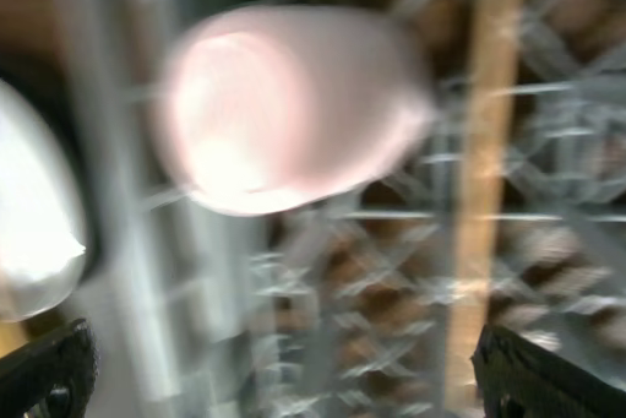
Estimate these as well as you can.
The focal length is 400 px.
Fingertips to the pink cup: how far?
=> approx. 5.8 cm
